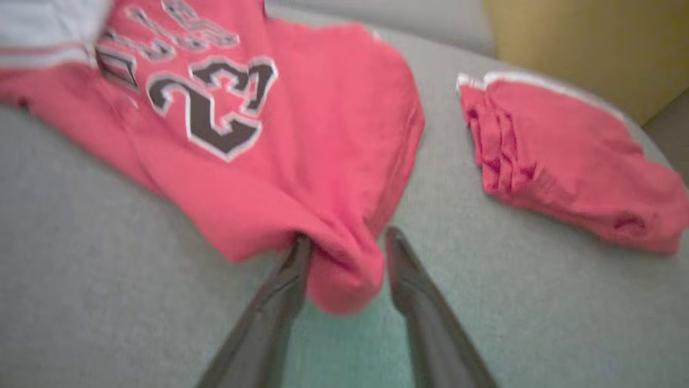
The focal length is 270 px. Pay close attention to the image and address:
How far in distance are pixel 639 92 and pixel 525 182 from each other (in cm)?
52.6

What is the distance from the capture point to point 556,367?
0.477 ft

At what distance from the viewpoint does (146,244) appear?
149mm

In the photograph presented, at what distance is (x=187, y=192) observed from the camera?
14.5 cm

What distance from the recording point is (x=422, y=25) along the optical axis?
0.485m

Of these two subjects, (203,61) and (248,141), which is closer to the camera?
(248,141)

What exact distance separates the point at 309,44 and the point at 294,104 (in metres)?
0.087

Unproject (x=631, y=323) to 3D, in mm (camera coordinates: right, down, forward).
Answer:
(188, 71, 165)

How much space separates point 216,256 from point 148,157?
0.250 ft

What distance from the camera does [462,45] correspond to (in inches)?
19.69

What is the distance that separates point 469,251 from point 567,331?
0.241ft

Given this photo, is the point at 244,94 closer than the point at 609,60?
Yes

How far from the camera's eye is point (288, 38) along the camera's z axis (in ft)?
0.829

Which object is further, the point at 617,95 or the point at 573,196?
the point at 617,95

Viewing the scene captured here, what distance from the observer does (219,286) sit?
14.5 centimetres

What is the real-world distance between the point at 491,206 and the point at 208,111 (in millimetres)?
216

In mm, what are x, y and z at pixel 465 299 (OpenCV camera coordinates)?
(72, 50, 158)

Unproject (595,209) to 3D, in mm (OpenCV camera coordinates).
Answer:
(170, -5, 176)

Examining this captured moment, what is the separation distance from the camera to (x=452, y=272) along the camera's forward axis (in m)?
0.165

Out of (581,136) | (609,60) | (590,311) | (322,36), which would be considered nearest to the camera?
(590,311)

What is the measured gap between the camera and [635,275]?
18.5cm

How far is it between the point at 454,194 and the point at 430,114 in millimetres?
88

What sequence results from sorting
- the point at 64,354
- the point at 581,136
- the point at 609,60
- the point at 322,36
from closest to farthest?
1. the point at 64,354
2. the point at 581,136
3. the point at 322,36
4. the point at 609,60
